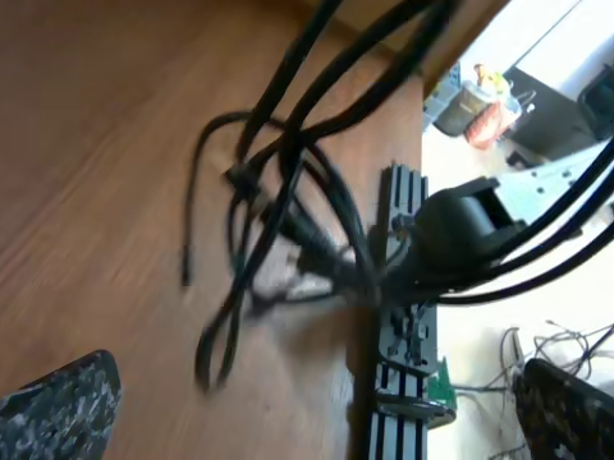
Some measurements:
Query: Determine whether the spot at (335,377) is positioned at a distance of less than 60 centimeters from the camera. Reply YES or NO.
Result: YES
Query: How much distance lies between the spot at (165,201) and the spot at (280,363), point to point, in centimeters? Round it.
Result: Close to 20 centimeters.
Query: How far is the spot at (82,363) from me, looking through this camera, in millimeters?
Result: It's roughly 84 millimeters from the lens.
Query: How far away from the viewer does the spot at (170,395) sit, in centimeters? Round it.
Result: Its depth is about 34 centimeters.
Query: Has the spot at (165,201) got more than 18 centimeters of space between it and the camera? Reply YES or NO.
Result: YES
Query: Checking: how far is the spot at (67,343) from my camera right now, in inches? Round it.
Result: The camera is 13 inches from the spot at (67,343).
